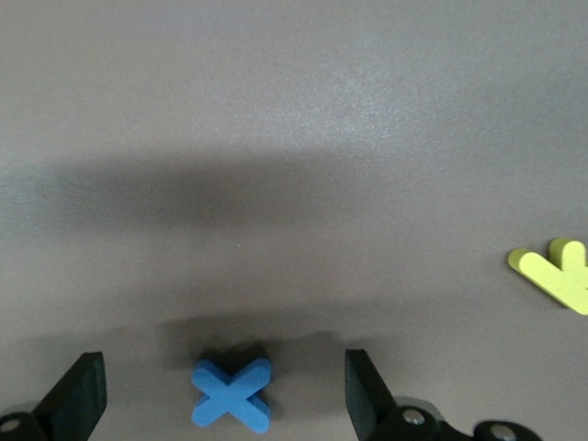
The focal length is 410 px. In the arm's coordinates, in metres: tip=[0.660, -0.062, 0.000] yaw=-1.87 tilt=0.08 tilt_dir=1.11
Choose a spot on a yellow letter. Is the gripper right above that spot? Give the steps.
Yellow letter: pixel (555, 271)
Spot straight below the gripper: (226, 354)
Offset right in the image ≈ 0.123 m
Offset up in the image ≈ 0.037 m
Image right, in the arm's axes = (cos(yaw), sin(yaw)) = (cos(-1.87), sin(-1.87)) = (-0.295, -0.956)
Image up, in the arm's axes = (-sin(yaw), cos(yaw)) = (0.956, -0.295)
Move = offset right × image right + offset up × image up = 0.123 × (-0.295, -0.956) + 0.037 × (0.956, -0.295) = (-0.001, -0.129) m
Target = tip + move = (0.660, -0.062) + (-0.001, -0.129) = (0.659, -0.191) m
Length of the move = √((-0.001)² + (-0.129)²) = 0.129 m
Lined up (within 0.02 m)? 0.129 ≥ 0.02, so no
